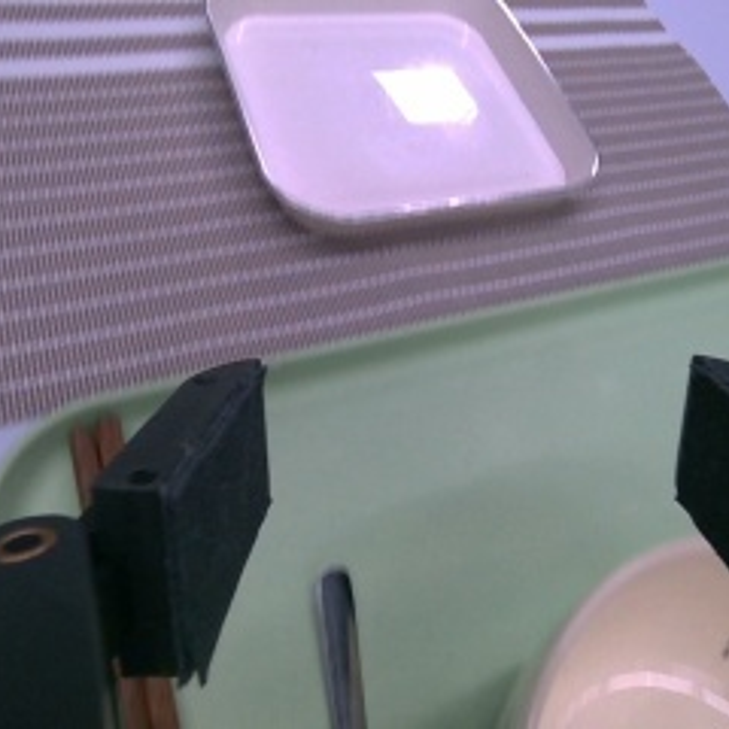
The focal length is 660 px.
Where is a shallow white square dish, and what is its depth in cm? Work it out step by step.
Location: (414, 126)
Opposite edges: (244, 116), (575, 116)
Span in pixels = 575 − 244 = 331 px
Actual span ≈ 15.2 cm
Depth = focal length × actual span / span in pixels = 660 × 15.2 / 331 = 30.3 cm
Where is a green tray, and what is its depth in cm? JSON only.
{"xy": [472, 432], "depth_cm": 22.4}
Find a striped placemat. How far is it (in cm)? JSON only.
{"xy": [37, 250], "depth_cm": 22.4}
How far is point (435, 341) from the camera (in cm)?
23.4
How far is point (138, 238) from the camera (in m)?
0.236
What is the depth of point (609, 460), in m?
0.231
